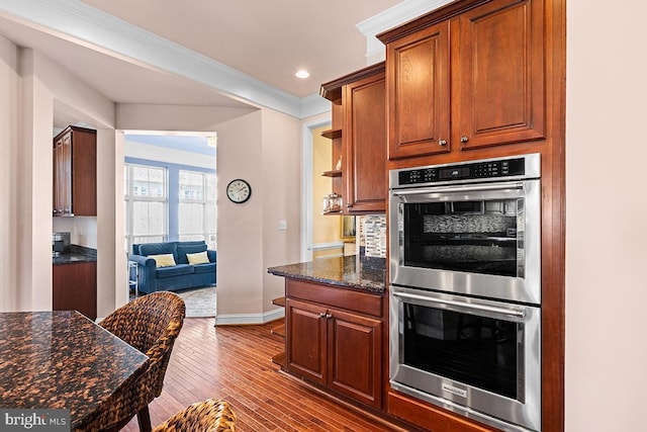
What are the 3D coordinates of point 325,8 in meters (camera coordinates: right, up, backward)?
(0.01, 1.59, -2.56)

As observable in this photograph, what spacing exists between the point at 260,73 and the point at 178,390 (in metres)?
3.17

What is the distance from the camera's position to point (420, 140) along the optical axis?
6.27 ft

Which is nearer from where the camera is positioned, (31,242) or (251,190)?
(31,242)

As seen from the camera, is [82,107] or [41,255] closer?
[41,255]

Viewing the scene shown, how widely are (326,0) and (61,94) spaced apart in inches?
99.2

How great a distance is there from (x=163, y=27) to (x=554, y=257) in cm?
324

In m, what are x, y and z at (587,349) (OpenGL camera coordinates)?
(1.14, -0.57, -1.43)

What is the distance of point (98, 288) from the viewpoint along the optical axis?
159 inches

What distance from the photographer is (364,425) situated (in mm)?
2111

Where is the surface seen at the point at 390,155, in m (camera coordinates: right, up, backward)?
(0.41, 0.37, -2.04)

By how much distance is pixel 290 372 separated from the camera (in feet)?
8.62

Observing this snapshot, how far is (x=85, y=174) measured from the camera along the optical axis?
13.3 ft

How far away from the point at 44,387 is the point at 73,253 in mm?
4681

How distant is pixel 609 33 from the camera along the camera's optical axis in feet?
4.59

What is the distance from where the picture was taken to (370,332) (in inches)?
82.7

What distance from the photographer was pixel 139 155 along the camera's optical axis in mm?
6621

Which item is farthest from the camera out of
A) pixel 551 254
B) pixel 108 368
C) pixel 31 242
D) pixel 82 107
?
pixel 82 107

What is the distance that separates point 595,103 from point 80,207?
484 centimetres

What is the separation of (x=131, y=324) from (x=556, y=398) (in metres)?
1.95

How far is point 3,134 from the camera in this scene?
2508 mm

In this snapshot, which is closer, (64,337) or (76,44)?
(64,337)

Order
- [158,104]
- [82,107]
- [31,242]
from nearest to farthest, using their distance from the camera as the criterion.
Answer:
[31,242] < [82,107] < [158,104]
